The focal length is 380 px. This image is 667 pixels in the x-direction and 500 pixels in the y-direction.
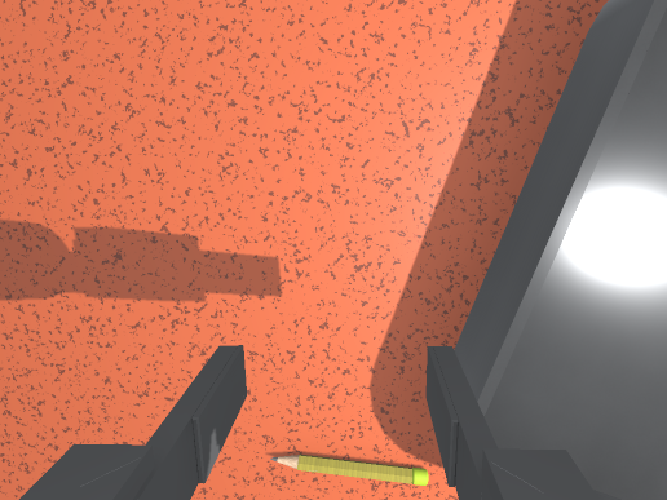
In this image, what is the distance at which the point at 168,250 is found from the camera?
21.7cm

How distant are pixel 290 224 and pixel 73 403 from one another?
0.557 ft

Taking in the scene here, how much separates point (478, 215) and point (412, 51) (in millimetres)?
90

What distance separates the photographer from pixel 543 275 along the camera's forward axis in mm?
154

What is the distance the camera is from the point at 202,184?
208 mm

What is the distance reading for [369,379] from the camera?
221 millimetres

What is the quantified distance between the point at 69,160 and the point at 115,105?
0.040 m

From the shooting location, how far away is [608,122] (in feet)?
0.458

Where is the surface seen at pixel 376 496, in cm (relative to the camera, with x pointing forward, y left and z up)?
(23.5, -2.6, -14.6)

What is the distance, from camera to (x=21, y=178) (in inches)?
8.51

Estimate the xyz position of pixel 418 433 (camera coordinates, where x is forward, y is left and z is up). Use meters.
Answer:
(0.225, -0.049, -0.105)

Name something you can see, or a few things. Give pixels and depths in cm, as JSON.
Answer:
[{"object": "pencil", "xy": [356, 469], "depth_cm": 22.4}]

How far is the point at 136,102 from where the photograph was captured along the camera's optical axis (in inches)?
7.96

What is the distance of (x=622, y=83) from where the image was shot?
0.137 meters

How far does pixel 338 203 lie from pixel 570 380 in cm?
16.0
